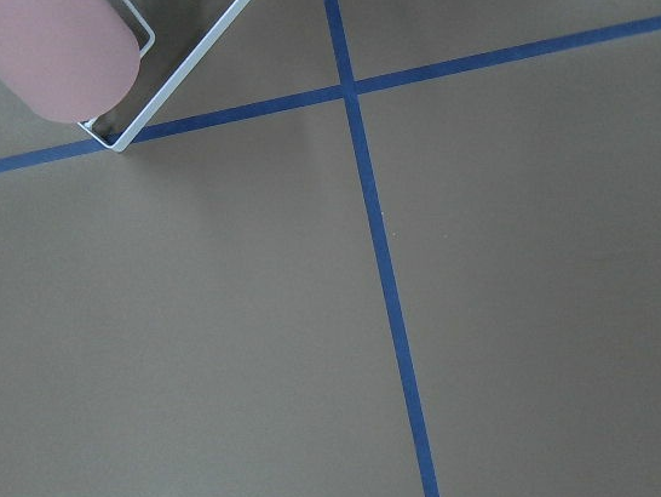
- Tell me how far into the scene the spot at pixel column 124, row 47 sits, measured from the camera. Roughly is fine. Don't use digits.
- Thirty-three centimetres
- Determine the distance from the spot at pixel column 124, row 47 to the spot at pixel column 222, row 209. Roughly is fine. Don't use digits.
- Twelve centimetres
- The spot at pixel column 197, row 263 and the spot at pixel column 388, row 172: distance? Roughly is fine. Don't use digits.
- Fifteen centimetres
